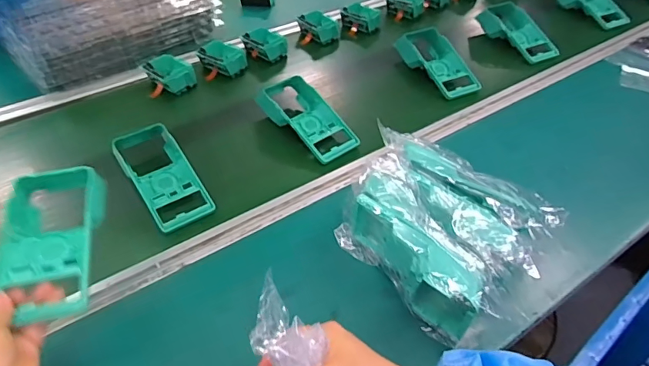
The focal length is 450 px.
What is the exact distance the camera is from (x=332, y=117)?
76.3 cm

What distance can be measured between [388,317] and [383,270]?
0.059 meters

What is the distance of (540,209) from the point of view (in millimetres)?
547

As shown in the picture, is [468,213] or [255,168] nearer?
[468,213]

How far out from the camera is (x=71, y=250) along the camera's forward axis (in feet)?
1.403

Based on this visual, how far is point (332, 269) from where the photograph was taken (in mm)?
578

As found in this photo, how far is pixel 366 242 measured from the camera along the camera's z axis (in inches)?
22.39

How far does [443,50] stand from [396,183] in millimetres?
494

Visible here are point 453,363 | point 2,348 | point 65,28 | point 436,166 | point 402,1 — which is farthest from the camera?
point 402,1

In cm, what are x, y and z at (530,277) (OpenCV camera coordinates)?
(21.0, 9.7, 46.5)

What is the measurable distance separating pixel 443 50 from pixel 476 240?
544 millimetres

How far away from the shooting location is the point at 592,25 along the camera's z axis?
115.0 centimetres

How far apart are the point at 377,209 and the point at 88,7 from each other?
0.774 metres

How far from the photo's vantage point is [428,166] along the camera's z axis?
1.902ft

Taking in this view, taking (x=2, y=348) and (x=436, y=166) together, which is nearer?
(x=2, y=348)

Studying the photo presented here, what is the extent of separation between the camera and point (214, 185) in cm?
69.5

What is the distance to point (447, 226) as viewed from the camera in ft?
1.709

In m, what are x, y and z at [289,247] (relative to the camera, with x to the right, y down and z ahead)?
(-0.047, 0.086, 0.591)

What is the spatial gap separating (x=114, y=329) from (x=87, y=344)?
30 millimetres

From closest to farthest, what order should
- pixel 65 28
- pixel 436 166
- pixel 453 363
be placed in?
pixel 453 363 → pixel 436 166 → pixel 65 28

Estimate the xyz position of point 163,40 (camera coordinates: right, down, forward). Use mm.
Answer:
(-320, -281, 908)

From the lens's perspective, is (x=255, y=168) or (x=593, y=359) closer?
(x=593, y=359)

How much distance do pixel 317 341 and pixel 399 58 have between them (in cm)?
73.7
